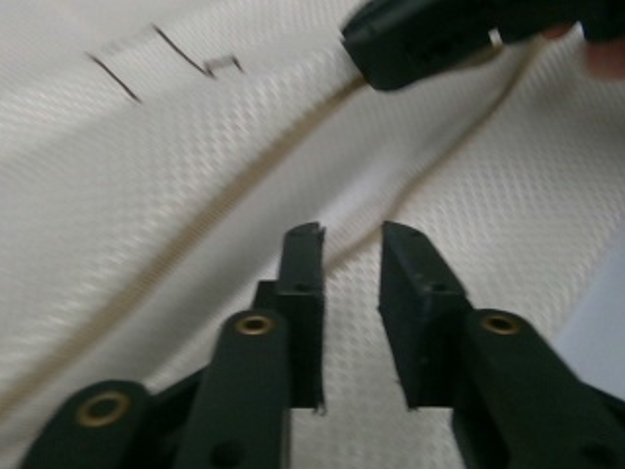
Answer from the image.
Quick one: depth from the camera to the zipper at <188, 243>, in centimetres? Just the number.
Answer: 13.6
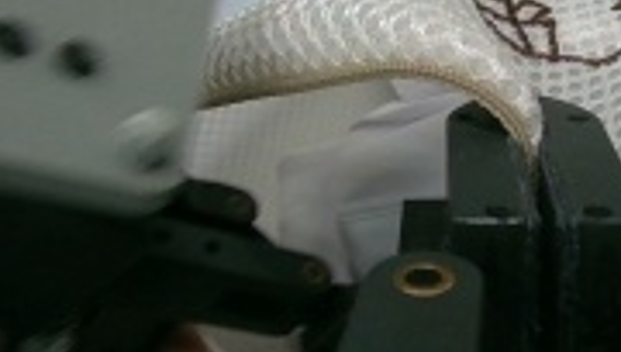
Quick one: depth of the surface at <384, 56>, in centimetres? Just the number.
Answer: 10.3
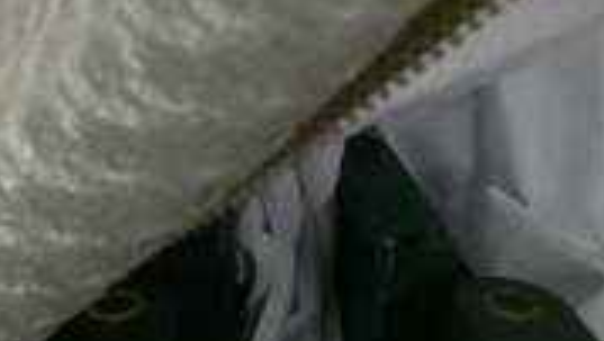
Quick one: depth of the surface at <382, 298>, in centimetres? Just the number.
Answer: 7.5
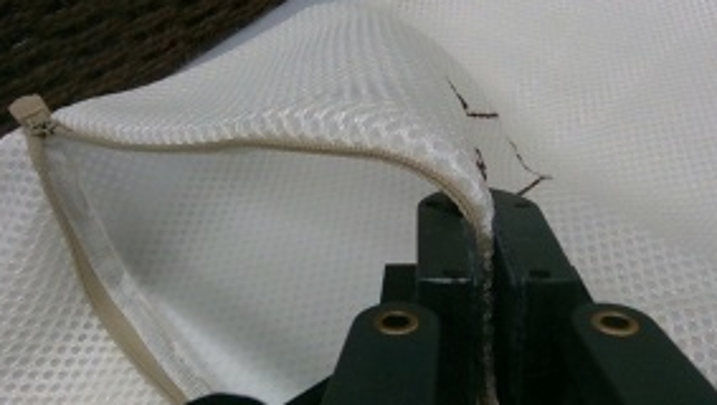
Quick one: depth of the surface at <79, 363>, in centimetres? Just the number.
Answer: 17.4
